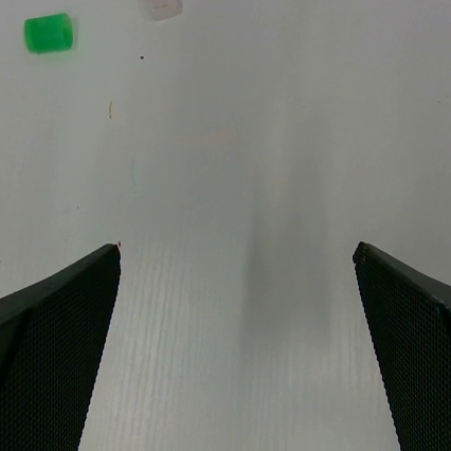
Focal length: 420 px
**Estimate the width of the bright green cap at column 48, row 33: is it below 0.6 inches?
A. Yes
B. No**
B

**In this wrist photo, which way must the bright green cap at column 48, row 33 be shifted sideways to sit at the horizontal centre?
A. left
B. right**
B

